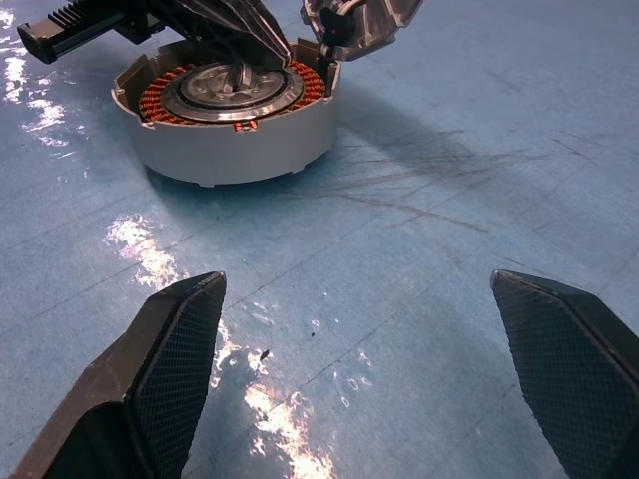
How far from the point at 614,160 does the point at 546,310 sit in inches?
6.04

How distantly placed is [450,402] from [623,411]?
0.183ft

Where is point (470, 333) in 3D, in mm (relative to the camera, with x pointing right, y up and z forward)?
(50, -31, 126)

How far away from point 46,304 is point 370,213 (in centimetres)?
12.2

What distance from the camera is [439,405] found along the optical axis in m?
0.112

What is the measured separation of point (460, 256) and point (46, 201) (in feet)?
0.562

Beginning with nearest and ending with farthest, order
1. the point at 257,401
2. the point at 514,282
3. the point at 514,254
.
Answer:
the point at 514,282 → the point at 257,401 → the point at 514,254

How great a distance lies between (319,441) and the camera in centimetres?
10.6

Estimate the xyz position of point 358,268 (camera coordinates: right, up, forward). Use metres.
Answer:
(0.016, -0.011, 0.144)

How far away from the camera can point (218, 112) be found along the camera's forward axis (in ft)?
0.525

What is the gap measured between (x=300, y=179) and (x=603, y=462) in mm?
138

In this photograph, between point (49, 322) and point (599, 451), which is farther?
point (49, 322)

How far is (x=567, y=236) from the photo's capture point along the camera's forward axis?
15.4 centimetres

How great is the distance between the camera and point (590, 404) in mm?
67

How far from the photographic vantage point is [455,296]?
136 millimetres

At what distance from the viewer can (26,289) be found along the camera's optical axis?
136 mm

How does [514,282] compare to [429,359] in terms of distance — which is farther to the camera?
[429,359]

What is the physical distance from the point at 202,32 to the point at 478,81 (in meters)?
0.161

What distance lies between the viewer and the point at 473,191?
0.559ft

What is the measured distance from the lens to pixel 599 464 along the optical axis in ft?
0.213

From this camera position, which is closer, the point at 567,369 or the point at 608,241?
the point at 567,369

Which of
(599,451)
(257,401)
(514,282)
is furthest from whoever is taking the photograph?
(257,401)

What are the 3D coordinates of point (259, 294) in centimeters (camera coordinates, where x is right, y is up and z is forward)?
(-1.9, -1.9, 13.6)
